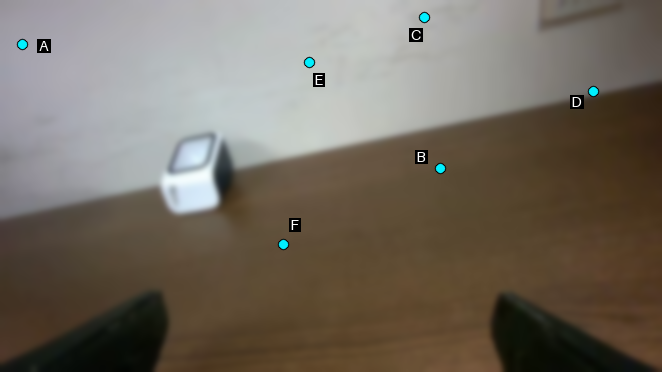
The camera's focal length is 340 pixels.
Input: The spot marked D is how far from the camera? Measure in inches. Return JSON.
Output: {"value_in": 22.4}
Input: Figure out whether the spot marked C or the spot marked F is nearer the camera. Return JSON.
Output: {"value": "spot marked F"}
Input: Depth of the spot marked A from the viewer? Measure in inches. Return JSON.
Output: {"value_in": 21.6}
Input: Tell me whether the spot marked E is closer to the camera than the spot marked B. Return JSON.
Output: {"value": false}
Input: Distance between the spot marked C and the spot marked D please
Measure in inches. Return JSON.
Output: {"value_in": 12.8}
